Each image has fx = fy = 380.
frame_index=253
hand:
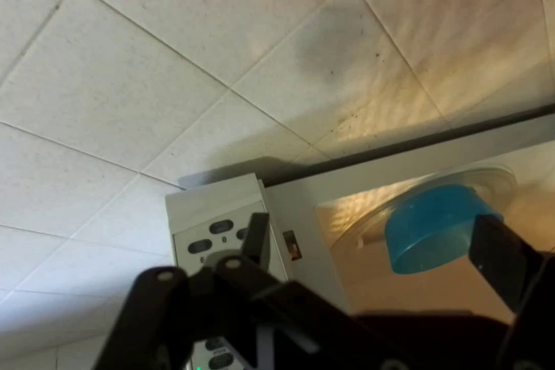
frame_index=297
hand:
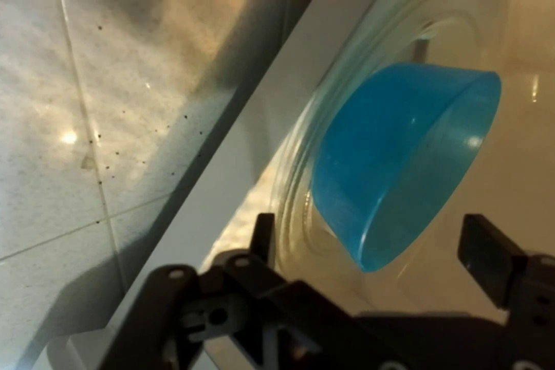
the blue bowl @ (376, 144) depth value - 0.162 m
